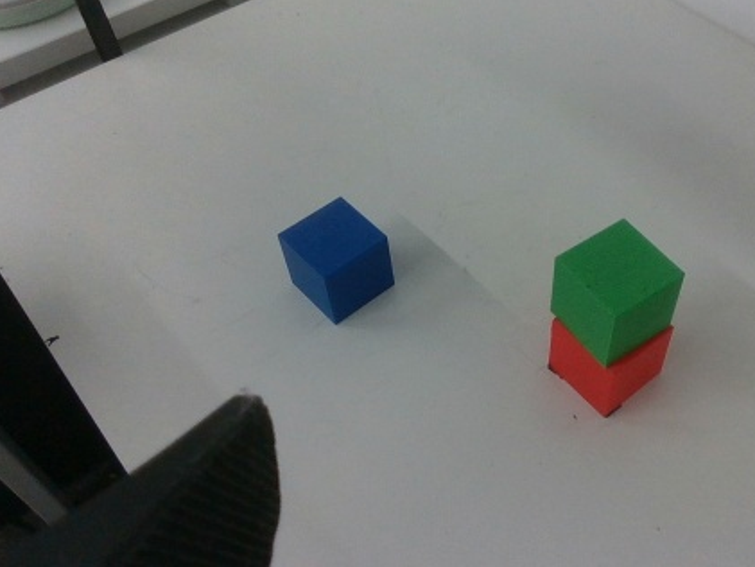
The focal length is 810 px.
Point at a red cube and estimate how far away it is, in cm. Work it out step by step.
Location: (601, 384)
Endpoints: (549, 365), (658, 372)
Size in the image = √((658 - 549)² + (372 - 365)²) = 109 px
Real size ≈ 6.5 cm
Distance from the camera = focal length × real size / size in the image = 810 × 6.5 / 109 = 48.3 cm
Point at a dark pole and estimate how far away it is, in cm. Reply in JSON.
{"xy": [88, 8], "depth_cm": 66.7}
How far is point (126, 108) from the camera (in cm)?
66.4
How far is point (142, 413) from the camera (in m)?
0.48
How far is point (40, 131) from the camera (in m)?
0.65
